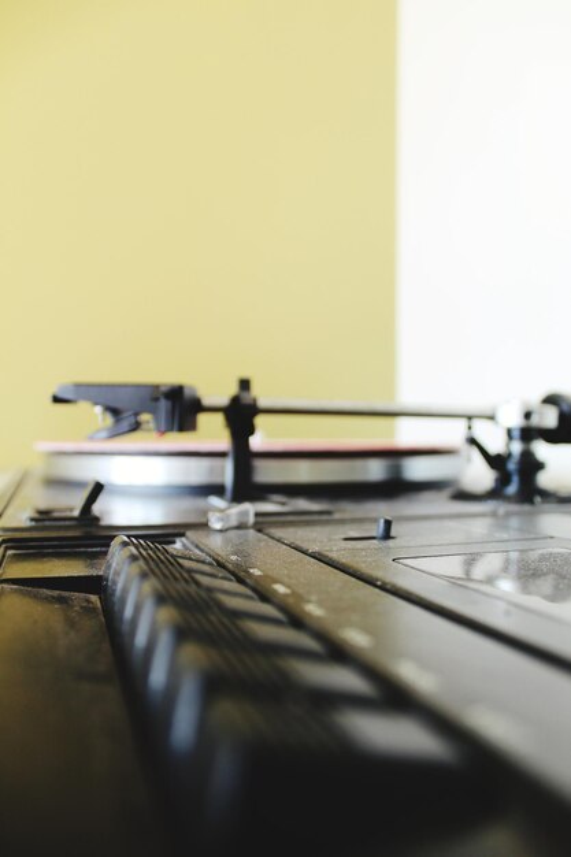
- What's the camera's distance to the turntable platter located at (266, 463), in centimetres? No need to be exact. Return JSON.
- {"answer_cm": 75}
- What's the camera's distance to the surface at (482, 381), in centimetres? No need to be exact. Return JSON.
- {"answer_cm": 103}
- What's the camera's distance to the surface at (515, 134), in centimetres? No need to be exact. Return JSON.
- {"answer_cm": 97}
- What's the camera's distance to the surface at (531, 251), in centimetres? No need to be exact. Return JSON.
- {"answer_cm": 94}
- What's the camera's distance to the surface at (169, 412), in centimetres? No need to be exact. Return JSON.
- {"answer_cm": 60}
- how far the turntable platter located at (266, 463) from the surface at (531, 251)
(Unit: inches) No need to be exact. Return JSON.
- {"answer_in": 13}
